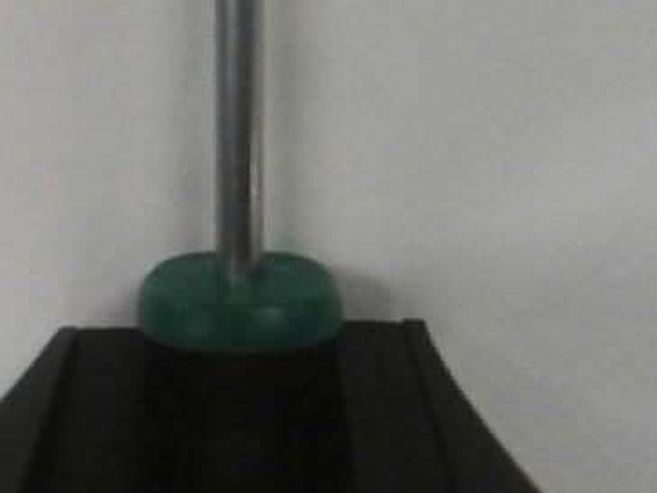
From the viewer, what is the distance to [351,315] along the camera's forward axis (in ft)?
0.425

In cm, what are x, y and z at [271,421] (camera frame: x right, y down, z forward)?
(-0.6, 1.9, 10.1)

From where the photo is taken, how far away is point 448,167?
0.126 meters

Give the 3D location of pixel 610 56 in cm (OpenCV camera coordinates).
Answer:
(3.8, -2.6, 12.4)

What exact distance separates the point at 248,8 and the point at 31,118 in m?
0.036

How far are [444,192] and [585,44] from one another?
0.027 metres

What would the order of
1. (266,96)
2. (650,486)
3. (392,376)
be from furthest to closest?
(650,486), (266,96), (392,376)

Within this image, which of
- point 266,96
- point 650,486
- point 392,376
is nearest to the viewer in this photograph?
point 392,376

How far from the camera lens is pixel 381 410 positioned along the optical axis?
0.093 metres

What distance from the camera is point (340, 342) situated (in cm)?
10.6

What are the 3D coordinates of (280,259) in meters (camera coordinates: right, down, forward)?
(-0.006, 0.002, 0.117)

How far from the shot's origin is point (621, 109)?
126mm

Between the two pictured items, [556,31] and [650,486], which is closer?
[556,31]

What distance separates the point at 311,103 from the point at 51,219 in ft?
0.130

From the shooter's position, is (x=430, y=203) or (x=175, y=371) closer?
(x=175, y=371)

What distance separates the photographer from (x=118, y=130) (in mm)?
119

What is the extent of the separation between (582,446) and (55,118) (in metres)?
0.090

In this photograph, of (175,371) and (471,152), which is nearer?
(175,371)

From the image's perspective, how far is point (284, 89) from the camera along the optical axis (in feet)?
0.391

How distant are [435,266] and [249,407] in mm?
41

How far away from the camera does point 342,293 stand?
0.129 metres

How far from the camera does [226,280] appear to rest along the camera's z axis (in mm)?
109

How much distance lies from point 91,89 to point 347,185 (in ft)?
0.124
